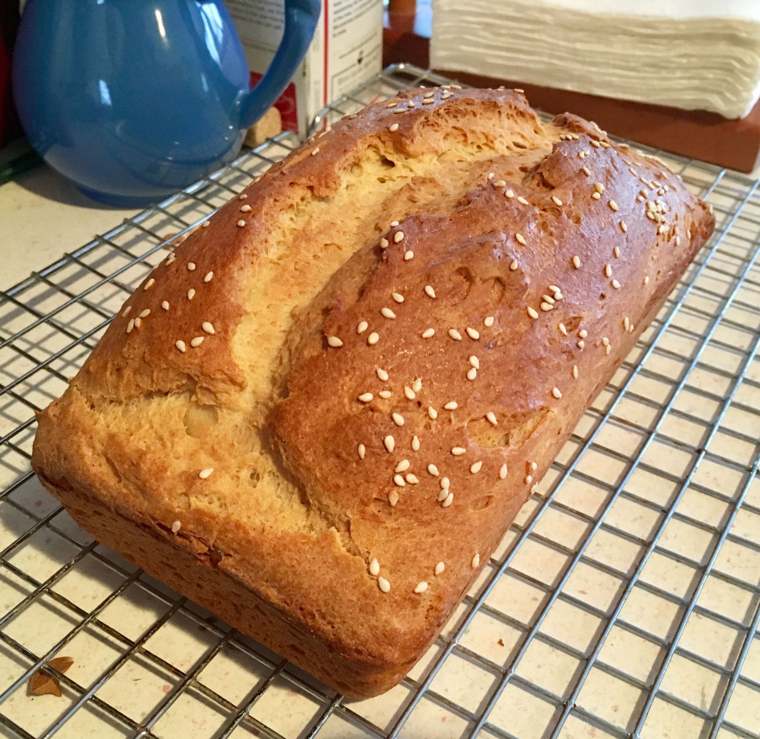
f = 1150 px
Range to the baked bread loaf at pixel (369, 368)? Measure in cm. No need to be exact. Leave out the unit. 33
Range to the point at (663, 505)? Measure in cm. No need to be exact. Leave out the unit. 38
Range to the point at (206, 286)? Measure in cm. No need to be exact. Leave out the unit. 35
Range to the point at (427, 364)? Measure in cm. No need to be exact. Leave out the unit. 33
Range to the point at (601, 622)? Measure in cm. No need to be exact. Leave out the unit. 36
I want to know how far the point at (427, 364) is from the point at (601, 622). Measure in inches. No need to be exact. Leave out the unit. 4
